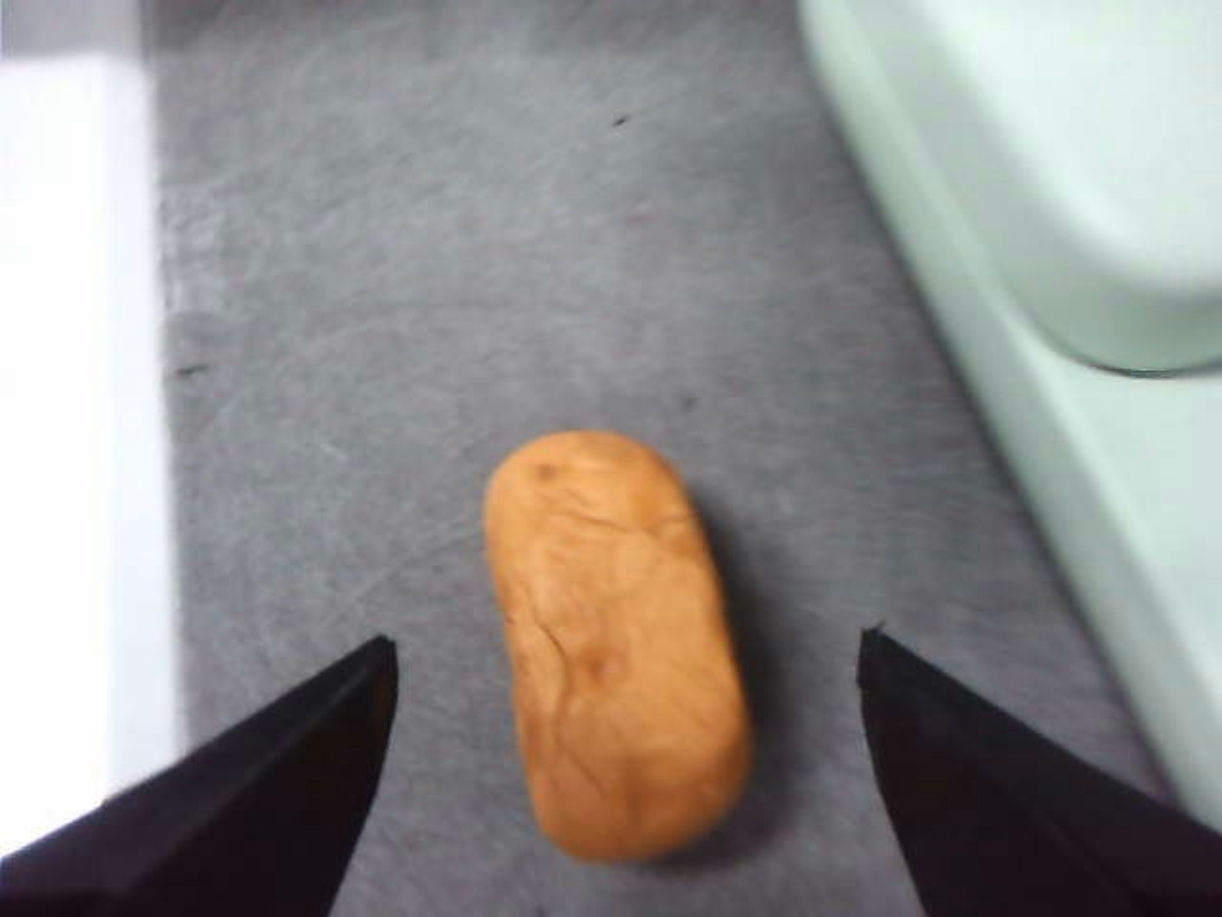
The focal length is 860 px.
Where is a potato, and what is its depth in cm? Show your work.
Location: (613, 640)
Edge pixels: (583, 430), (655, 856)
Size in the image = sqrt((655 - 583)^2 + (856 - 430)^2) = 432 px
Actual size: about 9.1 cm
Distance from the camera = focal length * actual size / size in the image = 860 * 9.1 / 432 = 18.1 cm
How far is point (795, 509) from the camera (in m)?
0.233
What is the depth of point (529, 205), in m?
0.281
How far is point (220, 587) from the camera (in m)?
0.226
